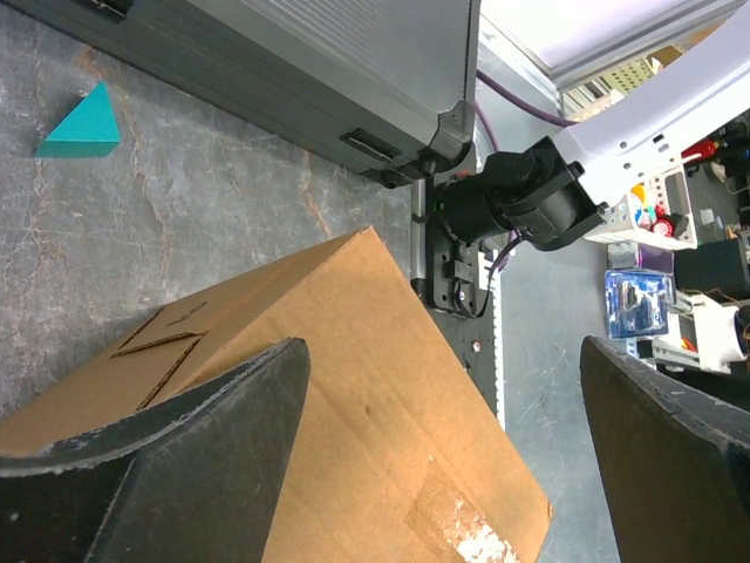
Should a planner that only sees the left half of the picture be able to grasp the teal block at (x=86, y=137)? Yes
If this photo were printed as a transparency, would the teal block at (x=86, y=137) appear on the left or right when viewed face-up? Left
